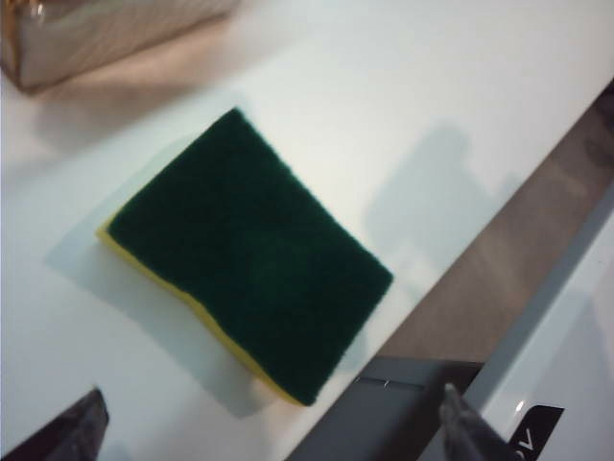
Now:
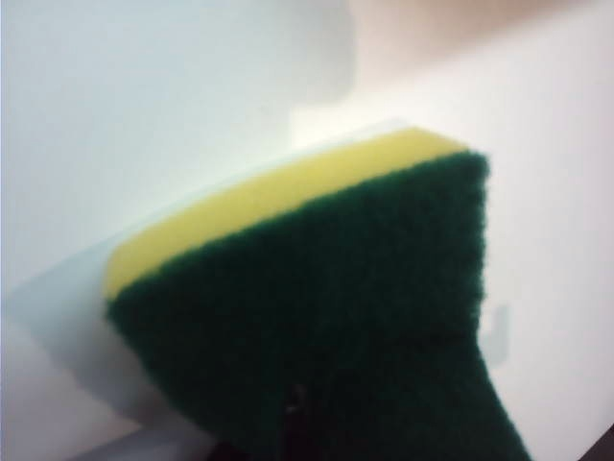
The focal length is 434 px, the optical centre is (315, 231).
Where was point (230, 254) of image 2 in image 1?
moved
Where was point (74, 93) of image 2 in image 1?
out of view
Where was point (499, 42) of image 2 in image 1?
[123, 135]
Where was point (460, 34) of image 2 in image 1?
[87, 136]
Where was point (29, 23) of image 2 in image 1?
out of view
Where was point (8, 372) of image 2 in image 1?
out of view
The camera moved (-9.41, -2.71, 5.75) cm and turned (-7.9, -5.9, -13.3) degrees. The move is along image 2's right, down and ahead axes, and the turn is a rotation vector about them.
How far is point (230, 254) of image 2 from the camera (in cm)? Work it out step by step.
Match in image 1: it moved, so can't triangulate
Estimated depth ≈ 7.2 cm
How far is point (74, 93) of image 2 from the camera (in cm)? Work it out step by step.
Match in image 1: out of view, so can't triangulate
Estimated depth ≈ 8.0 cm
